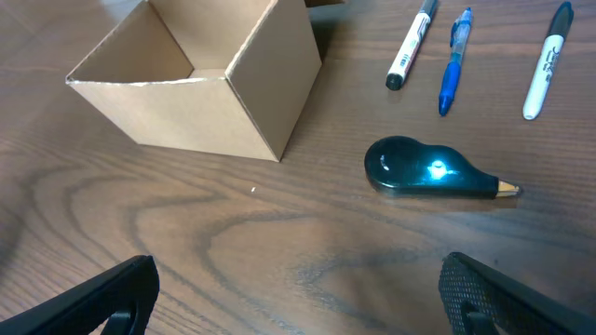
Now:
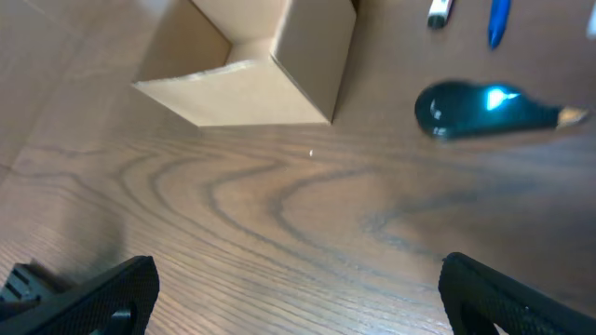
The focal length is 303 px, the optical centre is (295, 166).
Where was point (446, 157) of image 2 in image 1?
[390, 213]
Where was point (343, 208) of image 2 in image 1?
[277, 254]
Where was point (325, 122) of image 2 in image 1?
[273, 160]
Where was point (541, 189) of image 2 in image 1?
[479, 257]
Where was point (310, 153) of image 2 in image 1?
[252, 189]
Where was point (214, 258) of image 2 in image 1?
hidden
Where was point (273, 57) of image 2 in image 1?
[227, 79]
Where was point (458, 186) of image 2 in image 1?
[399, 245]
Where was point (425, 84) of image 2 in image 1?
[377, 137]
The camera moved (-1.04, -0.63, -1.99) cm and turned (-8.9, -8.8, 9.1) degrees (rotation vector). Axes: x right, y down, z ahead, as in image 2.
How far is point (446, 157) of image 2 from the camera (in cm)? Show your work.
Match in image 1: (390, 213)
Lens distortion: small
Without the rotation = (390, 213) rotated by (8.9, 8.8, -9.1) degrees = (446, 147)
Disparity in y = 147 - 157 = -10 px
Pixels from centre = 147 - 166 = -19 px
Depth = (focal length × move down - pixels from centre × move ahead) / disparity = (303 × (-0.63) - (-19) × (-1.99)) / (-10) = (-190.89 - 37.81) / (-10) = -228.7 / (-10) = 22.9 cm
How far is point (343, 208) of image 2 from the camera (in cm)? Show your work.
Match in image 1: (277, 254)
Lens distortion: small
Without the rotation = (277, 254) rotated by (8.9, 8.8, -9.1) degrees = (334, 203)
Disparity in x = 334 - 343 = -9 px, too small to triangulate
Depth by eye ≈ 24.9 cm
